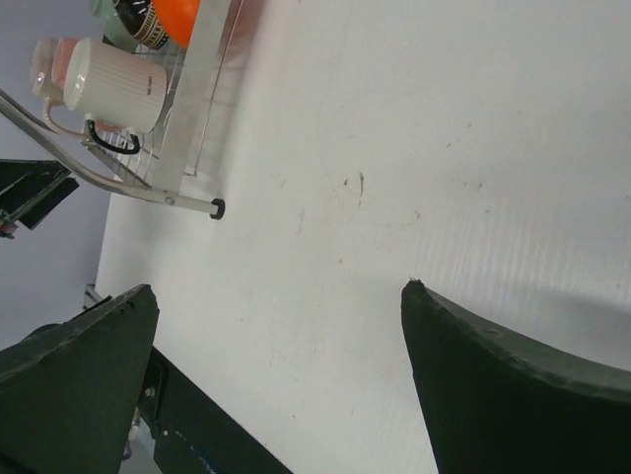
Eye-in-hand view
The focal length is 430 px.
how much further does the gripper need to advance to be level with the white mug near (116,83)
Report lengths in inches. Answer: 13.9 in
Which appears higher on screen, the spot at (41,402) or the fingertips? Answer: the fingertips
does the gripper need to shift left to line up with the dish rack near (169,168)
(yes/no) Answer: yes
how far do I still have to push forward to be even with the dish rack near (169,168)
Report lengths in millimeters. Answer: 253 mm
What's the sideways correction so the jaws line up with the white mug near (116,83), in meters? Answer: left: 0.182 m
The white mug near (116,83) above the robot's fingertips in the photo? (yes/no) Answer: yes
